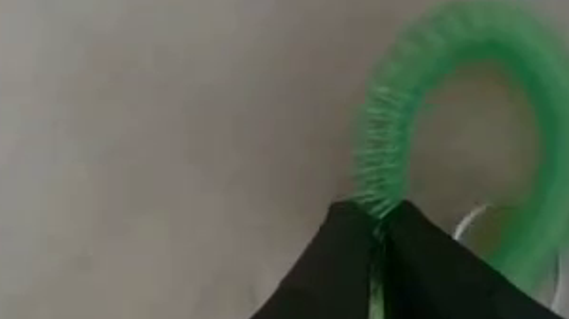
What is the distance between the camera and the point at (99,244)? around 120 mm
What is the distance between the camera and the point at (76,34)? around 106 mm
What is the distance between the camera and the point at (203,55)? around 106 mm
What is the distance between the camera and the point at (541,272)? around 113 mm
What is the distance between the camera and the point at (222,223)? around 116 mm
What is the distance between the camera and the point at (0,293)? around 125 mm
